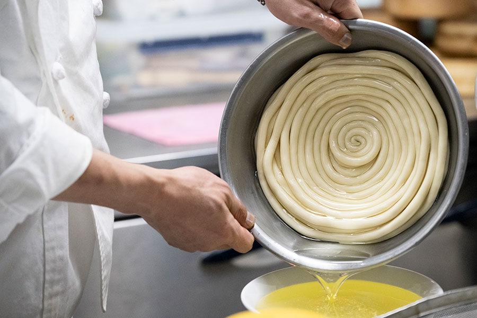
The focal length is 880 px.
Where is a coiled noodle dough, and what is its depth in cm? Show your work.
Location: (352, 147)
Opposite edges: (289, 223), (417, 69)
Span in pixels = √((417 - 289)² + (223 - 69)²) = 200 px
Real span ≈ 27.3 cm
Depth = focal length × real span / span in pixels = 880 × 27.3 / 200 = 120.1 cm
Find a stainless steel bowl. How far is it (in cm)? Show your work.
Location: (250, 116)
Opposite edges: (271, 250), (396, 29)
Span in pixels = √((396 - 271)² + (250 - 29)²) = 254 px
Real span ≈ 33.7 cm
Depth = focal length × real span / span in pixels = 880 × 33.7 / 254 = 116.8 cm
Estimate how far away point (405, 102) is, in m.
1.165
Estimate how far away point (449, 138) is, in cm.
114.4
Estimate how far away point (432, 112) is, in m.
1.142
